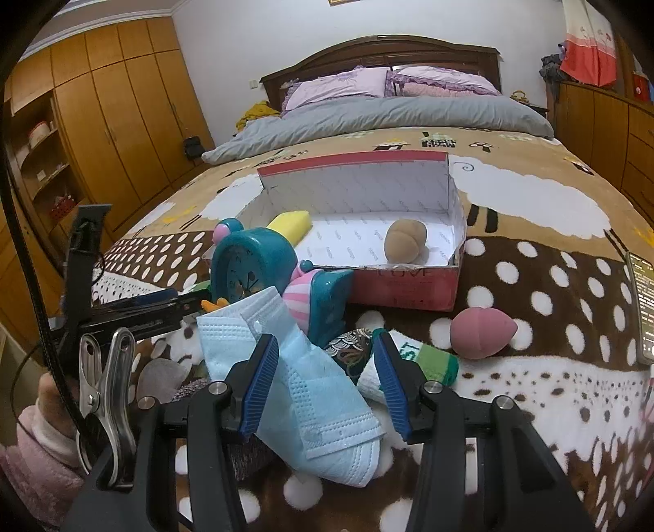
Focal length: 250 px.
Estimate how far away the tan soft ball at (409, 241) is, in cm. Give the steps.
Physical size ≈ 4.2 cm
Opposite edges: (384, 241), (426, 241)
Apparent size = 426 - 384 = 42 px
Depth = focal length × physical size / apparent size = 250 × 4.2 / 42 = 25.0 cm
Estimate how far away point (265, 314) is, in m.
0.133
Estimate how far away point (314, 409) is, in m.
0.112
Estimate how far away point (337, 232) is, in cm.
32.5
